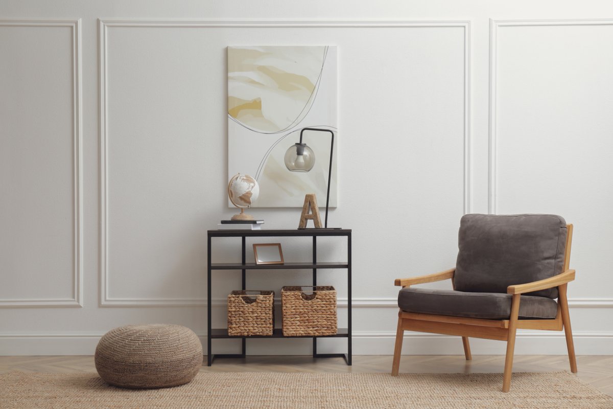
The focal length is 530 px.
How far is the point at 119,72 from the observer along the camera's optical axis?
3.50 meters

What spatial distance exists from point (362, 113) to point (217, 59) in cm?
102

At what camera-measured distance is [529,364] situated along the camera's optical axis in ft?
10.4

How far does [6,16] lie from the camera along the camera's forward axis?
3.49 metres

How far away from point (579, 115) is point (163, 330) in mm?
2904

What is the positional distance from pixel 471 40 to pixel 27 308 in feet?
11.1

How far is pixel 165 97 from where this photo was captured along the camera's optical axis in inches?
138

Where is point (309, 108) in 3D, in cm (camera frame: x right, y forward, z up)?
(2, 350, 63)

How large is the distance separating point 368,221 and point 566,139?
1.41m

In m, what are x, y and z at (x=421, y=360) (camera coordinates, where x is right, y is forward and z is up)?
(0.71, 3.30, -0.96)

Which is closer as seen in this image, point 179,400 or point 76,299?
point 179,400

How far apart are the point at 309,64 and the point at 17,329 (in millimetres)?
2561

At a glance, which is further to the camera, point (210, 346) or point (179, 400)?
point (210, 346)

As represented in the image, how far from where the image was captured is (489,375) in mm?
2916

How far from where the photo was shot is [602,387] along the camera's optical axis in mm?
2695

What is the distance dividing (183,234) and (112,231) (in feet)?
1.51

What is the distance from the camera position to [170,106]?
3.51m

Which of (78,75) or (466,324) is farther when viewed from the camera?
(78,75)

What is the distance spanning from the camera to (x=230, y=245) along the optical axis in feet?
11.5

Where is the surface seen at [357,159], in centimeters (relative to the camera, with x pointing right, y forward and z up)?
(33, 352, 29)

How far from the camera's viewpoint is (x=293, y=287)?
3348mm
